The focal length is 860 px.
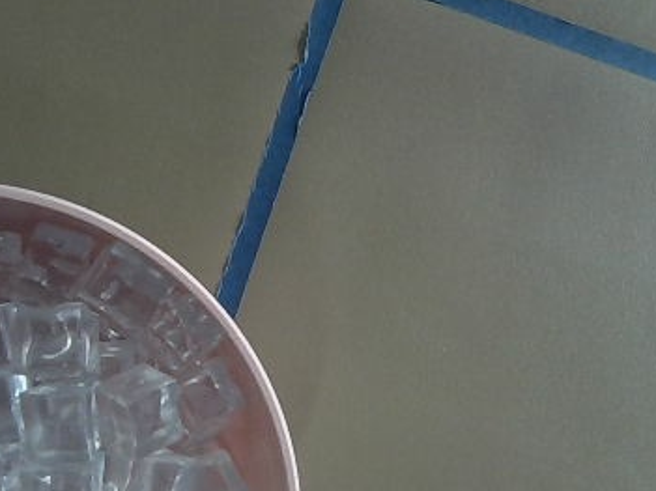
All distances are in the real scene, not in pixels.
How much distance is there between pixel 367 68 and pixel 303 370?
0.124m

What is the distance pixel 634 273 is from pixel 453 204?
80mm

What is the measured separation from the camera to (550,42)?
0.348 m

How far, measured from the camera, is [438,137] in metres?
0.347

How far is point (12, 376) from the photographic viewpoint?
0.280 m

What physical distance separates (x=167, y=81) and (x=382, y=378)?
0.482 ft

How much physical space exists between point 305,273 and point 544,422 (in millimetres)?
117

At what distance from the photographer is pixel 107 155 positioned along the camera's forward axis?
33.7 centimetres

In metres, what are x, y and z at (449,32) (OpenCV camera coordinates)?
(0.047, -0.084, 0.344)

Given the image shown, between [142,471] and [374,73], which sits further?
[374,73]

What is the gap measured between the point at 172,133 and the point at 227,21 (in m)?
0.048

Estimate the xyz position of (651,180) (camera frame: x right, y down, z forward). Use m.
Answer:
(0.130, -0.026, 0.356)

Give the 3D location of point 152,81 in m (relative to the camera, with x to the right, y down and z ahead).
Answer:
(-0.069, -0.064, 0.336)

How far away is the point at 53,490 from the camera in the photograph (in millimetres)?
285

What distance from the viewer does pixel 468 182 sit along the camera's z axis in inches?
13.77

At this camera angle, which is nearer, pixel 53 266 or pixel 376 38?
pixel 53 266

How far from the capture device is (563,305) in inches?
14.06

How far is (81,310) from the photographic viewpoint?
28.1 cm

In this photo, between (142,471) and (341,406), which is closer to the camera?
(142,471)

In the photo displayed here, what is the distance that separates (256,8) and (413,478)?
200mm

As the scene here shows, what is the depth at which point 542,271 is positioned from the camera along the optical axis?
1.165ft
